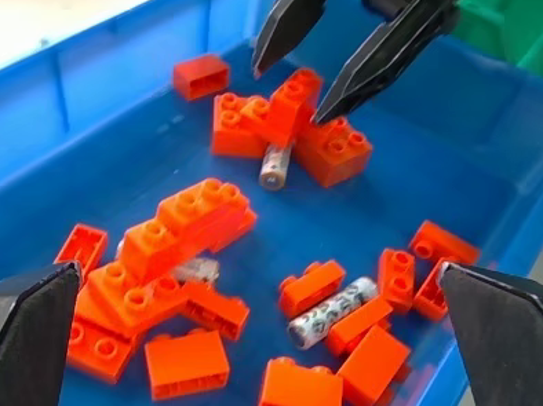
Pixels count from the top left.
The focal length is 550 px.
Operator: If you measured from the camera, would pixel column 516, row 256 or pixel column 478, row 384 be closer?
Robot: Pixel column 478, row 384.
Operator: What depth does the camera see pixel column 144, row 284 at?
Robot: Around 20.5 cm.
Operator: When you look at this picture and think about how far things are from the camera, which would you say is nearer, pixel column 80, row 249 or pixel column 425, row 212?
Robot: Pixel column 80, row 249.
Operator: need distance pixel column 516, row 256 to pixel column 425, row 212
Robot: Around 8.1 cm.
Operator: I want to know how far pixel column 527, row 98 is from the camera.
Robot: Around 29.9 cm.
